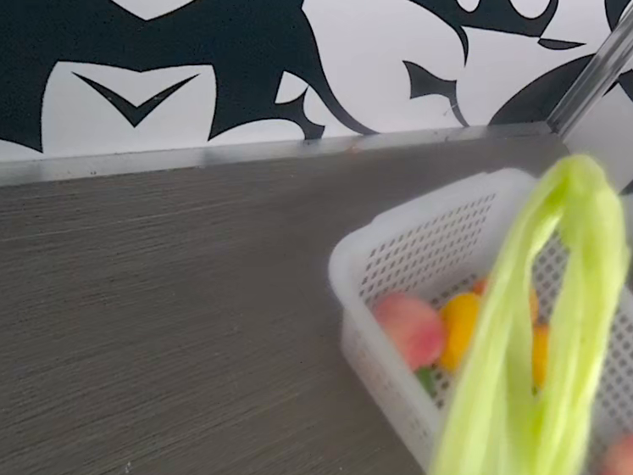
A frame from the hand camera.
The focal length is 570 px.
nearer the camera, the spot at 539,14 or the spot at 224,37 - the spot at 224,37
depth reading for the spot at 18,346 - 430 millimetres
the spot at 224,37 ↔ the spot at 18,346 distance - 250 millimetres
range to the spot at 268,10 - 498 millimetres
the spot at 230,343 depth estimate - 468 millimetres
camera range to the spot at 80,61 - 477 millimetres
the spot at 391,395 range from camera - 435 millimetres
